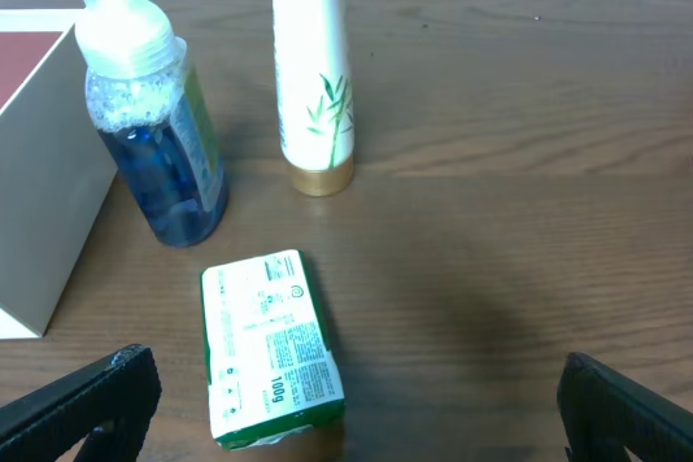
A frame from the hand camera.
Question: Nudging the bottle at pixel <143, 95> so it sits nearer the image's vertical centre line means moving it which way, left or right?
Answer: right

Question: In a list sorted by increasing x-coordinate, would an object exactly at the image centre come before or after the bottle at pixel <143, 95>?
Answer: after

